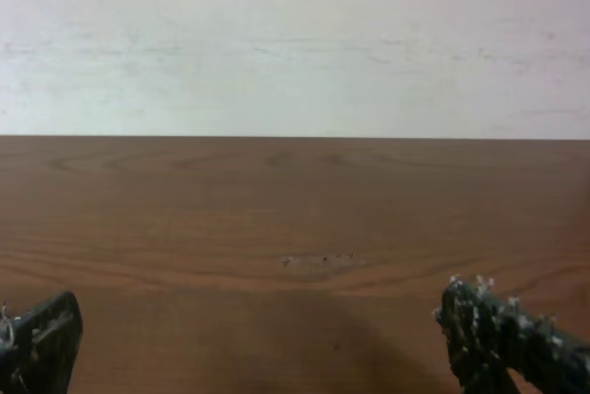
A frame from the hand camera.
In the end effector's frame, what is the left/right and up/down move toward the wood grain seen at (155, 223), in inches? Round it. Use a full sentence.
It's 4 in left and 5 in down in the gripper's frame.
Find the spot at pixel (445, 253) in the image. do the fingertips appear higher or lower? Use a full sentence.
In the image, the fingertips appear lower than the spot at pixel (445, 253).
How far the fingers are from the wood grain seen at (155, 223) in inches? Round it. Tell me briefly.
13 in in a straight line.
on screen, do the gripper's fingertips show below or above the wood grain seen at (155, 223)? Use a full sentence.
In the picture, the gripper's fingertips are below the wood grain seen at (155, 223).
